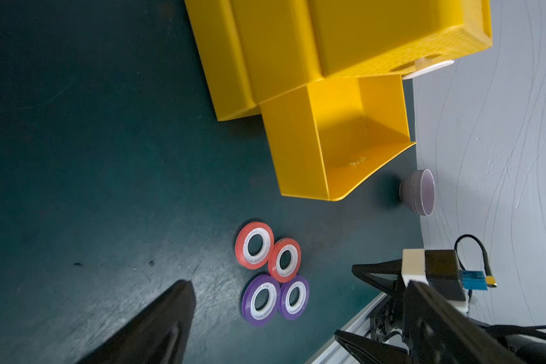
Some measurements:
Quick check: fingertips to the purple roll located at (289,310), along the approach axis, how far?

0.125 m

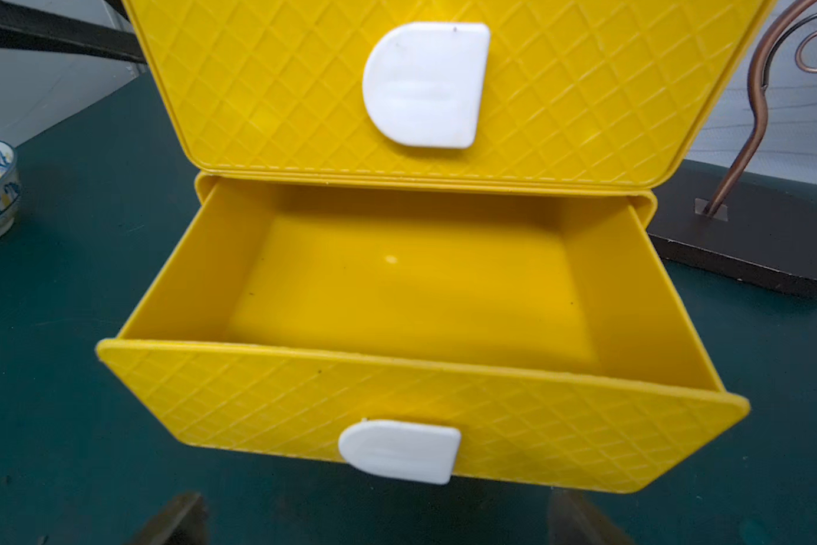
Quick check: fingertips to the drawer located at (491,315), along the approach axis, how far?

0.116 m

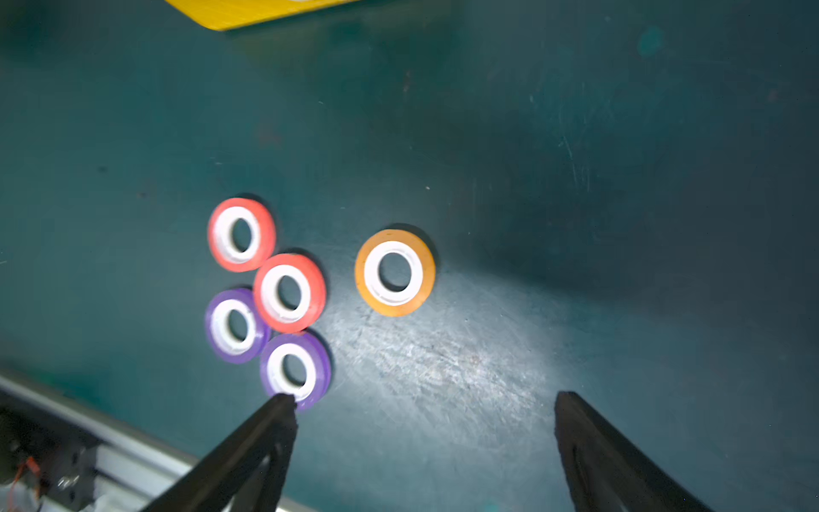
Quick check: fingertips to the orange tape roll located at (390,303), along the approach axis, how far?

0.096 m

